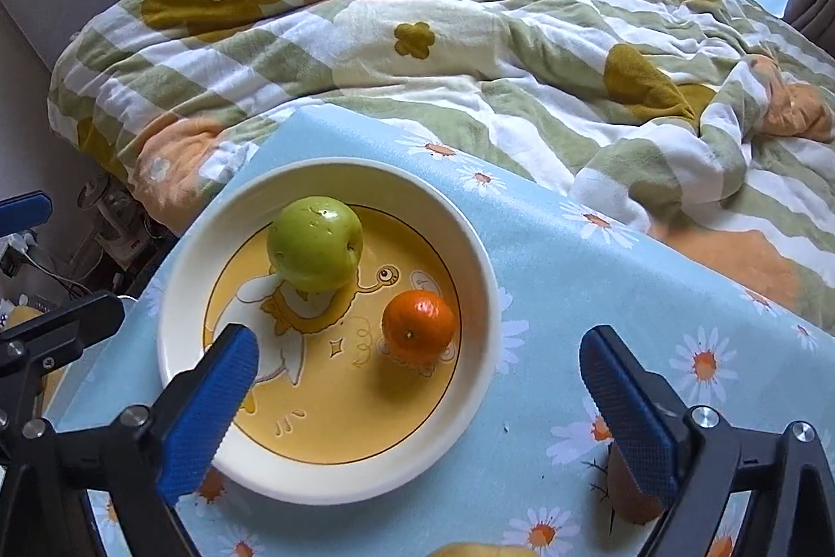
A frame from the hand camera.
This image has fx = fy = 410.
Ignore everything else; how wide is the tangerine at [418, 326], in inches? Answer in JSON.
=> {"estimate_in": 1.5}
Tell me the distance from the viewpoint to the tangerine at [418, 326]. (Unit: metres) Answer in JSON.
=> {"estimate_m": 0.197}
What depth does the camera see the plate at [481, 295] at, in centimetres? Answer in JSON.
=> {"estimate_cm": 20.5}
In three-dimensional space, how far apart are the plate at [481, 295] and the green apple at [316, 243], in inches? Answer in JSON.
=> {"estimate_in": 3.5}
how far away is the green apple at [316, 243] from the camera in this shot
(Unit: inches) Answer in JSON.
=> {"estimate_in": 8.1}
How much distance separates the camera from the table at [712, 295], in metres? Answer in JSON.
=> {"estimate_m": 0.217}
